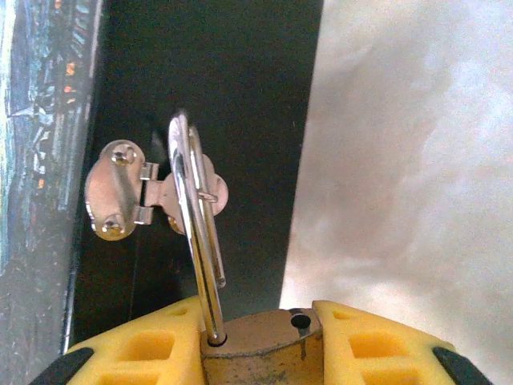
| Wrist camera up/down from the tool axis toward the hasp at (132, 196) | up |
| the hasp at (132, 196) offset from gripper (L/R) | 3 cm left |
